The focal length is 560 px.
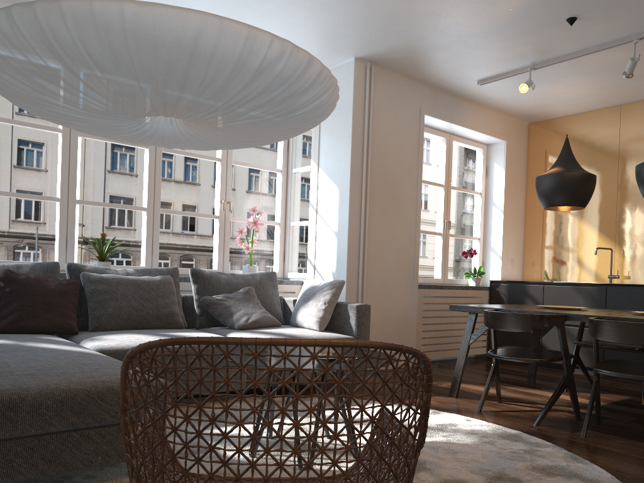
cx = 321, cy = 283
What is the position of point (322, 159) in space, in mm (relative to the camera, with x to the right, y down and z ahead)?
(3, -1160, 5208)

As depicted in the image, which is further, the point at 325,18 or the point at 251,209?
the point at 251,209

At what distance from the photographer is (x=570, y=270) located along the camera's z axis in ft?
20.5

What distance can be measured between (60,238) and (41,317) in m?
1.10

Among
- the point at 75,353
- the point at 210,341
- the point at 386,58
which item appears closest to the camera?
the point at 210,341

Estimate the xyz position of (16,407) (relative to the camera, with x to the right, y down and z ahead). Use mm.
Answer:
(-1034, 419, 1880)

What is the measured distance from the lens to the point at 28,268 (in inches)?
143

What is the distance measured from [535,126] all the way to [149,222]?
463cm

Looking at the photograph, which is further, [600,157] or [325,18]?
[600,157]

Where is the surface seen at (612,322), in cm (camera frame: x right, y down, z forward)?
(154, 21, 296)

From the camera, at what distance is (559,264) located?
6.36 meters

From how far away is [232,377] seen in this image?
3.58 feet

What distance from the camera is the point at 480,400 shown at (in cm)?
369

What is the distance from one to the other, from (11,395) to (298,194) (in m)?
30.7

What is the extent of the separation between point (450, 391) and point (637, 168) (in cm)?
195

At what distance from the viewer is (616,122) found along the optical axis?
233 inches

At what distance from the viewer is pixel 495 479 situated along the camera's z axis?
7.77ft

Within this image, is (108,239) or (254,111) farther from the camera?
(108,239)

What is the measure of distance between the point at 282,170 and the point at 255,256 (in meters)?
48.7

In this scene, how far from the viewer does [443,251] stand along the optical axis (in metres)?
6.12

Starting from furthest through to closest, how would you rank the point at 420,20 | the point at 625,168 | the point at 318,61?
1. the point at 625,168
2. the point at 420,20
3. the point at 318,61

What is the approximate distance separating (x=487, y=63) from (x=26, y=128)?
5636 centimetres

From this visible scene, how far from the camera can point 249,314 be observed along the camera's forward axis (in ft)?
13.8
